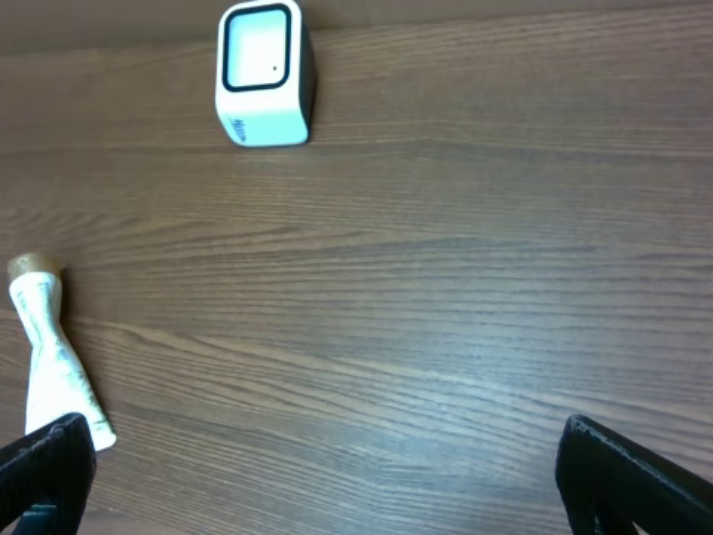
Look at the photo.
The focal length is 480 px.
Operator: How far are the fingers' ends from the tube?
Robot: 425 mm.
